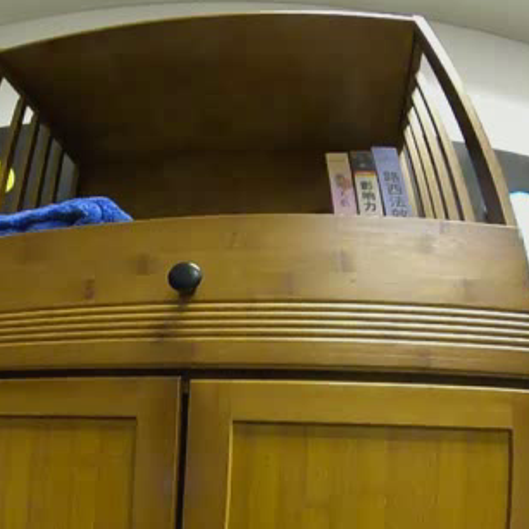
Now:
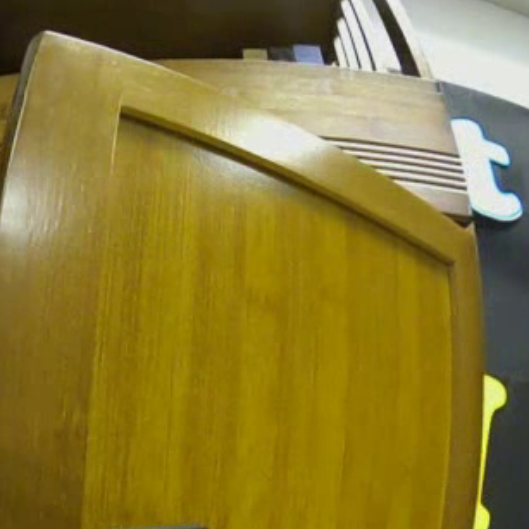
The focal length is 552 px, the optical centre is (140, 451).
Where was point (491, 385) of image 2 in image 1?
out of view
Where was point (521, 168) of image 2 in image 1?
out of view
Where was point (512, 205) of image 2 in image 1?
out of view
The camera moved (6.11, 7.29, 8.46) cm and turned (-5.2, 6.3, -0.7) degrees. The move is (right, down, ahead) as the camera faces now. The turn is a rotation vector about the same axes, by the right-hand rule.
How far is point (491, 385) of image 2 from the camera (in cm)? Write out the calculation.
In image 1: out of view, so can't triangulate
Depth by eye ~ 79.0 cm
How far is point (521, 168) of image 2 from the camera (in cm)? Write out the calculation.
In image 1: out of view, so can't triangulate
Depth by eye ~ 75.6 cm
